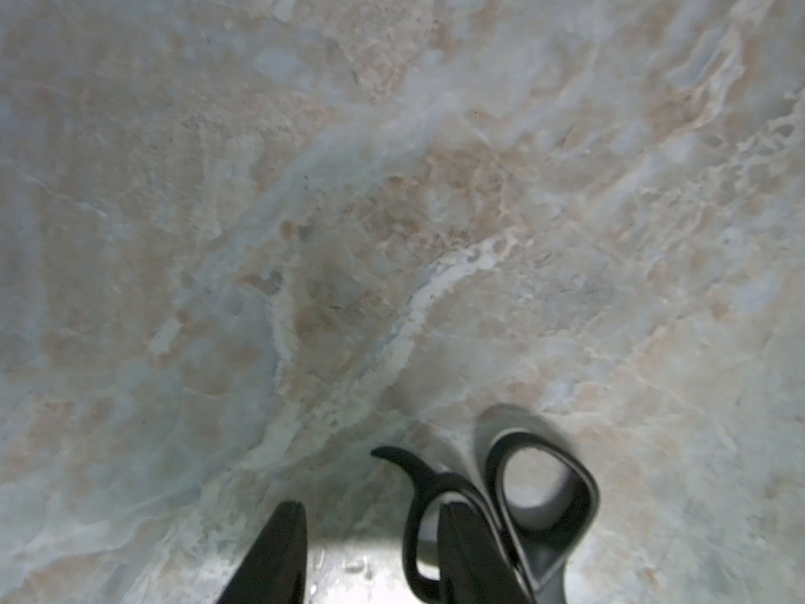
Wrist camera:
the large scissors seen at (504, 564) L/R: right
